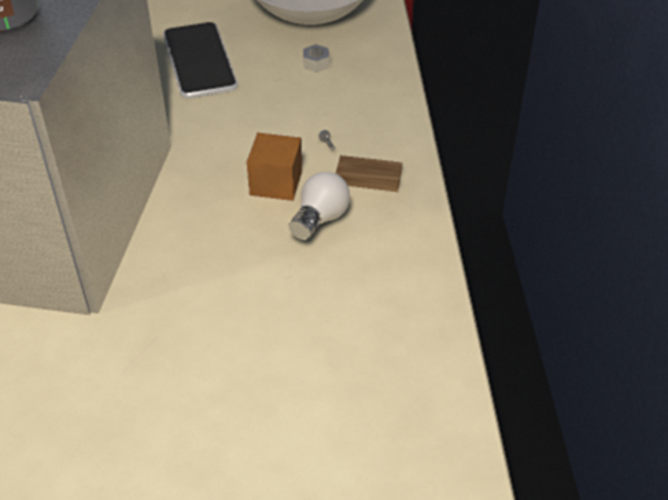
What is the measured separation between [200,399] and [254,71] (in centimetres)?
49.0

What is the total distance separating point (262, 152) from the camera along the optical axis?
1025 millimetres

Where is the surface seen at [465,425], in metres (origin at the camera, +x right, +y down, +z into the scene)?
(0.116, 0.155, 0.848)

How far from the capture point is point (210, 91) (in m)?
1.17

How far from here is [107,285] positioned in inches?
37.50

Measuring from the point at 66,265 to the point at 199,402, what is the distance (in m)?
0.17

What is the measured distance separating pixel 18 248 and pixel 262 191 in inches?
10.71

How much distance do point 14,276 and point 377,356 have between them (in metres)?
0.35

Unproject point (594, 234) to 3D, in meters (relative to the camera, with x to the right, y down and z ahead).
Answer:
(0.454, -0.026, 1.672)

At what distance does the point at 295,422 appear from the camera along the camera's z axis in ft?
2.79

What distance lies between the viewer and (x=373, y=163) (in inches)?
41.80

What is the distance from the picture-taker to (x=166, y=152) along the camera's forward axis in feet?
3.58

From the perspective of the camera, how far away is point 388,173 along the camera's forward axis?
3.448 feet

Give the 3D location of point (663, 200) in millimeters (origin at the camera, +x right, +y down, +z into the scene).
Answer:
(466, -70, 1360)

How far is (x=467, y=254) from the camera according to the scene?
2.29m

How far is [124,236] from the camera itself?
98.3 centimetres
